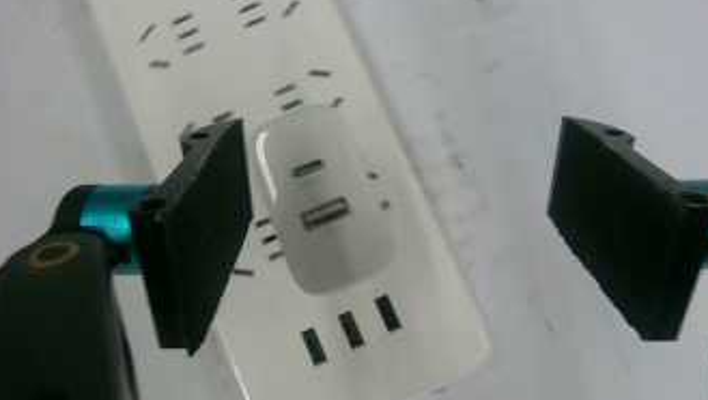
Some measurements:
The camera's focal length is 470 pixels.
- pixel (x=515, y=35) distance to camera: 20 centimetres
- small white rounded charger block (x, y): (x=323, y=209)
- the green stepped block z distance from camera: not in frame
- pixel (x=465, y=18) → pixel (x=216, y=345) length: 18 centimetres
